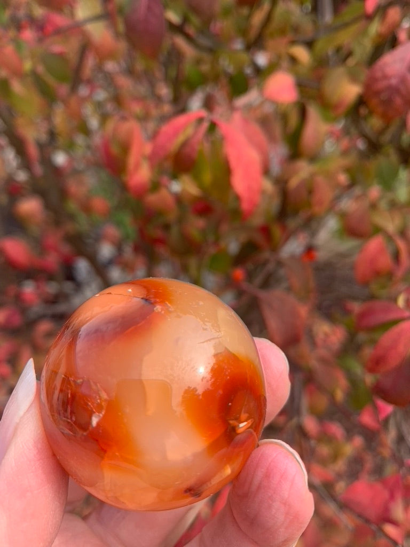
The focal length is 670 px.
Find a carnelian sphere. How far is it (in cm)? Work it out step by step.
Position in the image: (152, 395)
Endpoints: (138, 508), (168, 280)
Size in pixels = √((168 - 138)² + (508 - 280)²) = 230 px
Actual size ≈ 5.0 cm
Depth = focal length × actual size / size in pixels = 670 × 5.0 / 230 = 14.6 cm
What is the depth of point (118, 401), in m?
0.143
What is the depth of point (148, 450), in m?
0.143
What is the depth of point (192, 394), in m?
0.143
